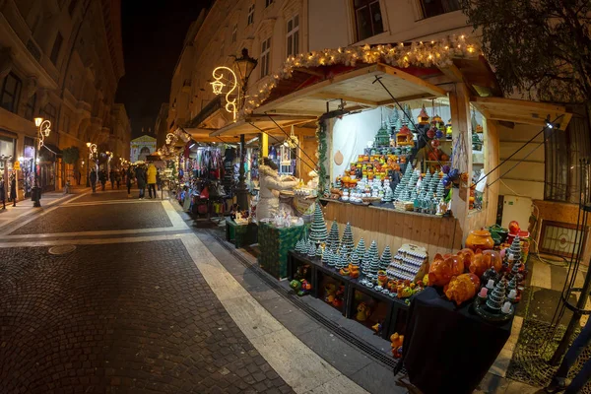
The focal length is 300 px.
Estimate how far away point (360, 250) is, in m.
4.883
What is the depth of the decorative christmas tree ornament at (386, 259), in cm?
459.4
